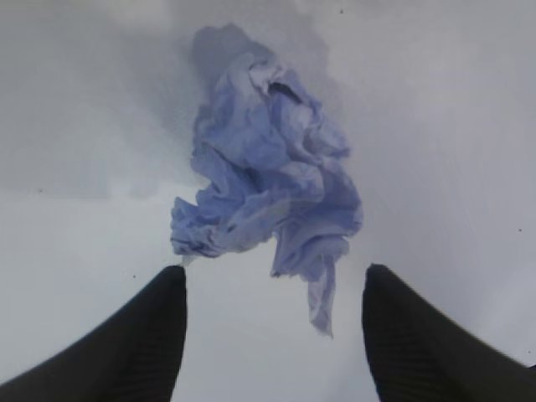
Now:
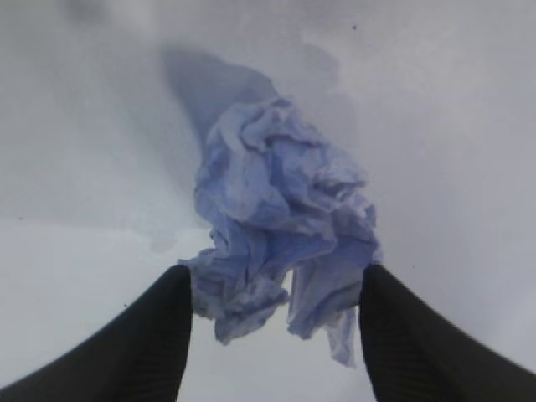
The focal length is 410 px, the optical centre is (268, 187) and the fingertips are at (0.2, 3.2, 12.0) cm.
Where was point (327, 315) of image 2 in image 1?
[308, 262]
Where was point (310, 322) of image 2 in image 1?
[290, 265]
